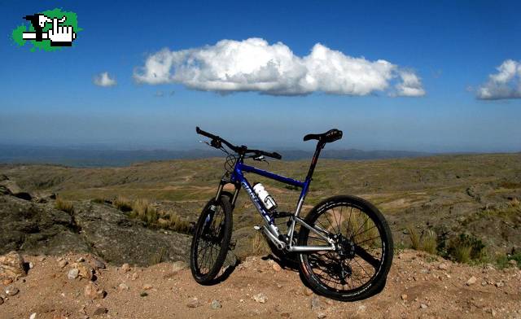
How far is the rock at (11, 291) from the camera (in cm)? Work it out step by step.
Edge pixels: (4, 290), (19, 290)
True size ≈ 24.3 cm
Size in pixels = 19 - 4 = 15 px
Focal length ≈ 380 px
Distance = focal length × true size / size in pixels = 380 × 24.3 / 15 = 615.6 cm
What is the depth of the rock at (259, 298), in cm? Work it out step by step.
Edge pixels: (252, 298), (267, 298)
True size ≈ 24.1 cm
Size in pixels = 267 - 252 = 15 px
Distance = focal length × true size / size in pixels = 380 × 24.1 / 15 = 610.5 cm
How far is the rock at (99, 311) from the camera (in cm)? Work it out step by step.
Edge pixels: (93, 311), (108, 311)
True size ≈ 21.7 cm
Size in pixels = 108 - 93 = 15 px
Distance = focal length × true size / size in pixels = 380 × 21.7 / 15 = 549.7 cm
